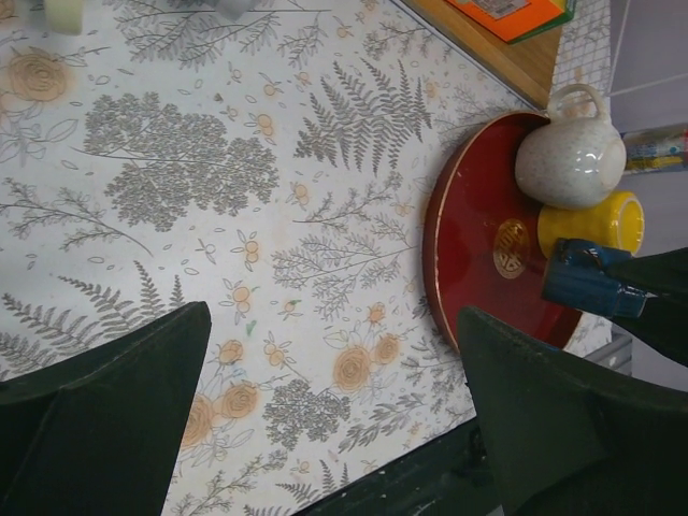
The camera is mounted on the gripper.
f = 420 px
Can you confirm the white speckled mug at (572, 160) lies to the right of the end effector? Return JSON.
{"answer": true}
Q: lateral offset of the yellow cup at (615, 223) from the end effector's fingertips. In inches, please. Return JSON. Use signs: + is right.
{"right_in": 12}
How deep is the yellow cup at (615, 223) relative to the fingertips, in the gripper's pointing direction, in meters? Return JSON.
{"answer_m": 0.24}
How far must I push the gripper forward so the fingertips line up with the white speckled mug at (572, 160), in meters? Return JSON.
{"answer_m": 0.26}
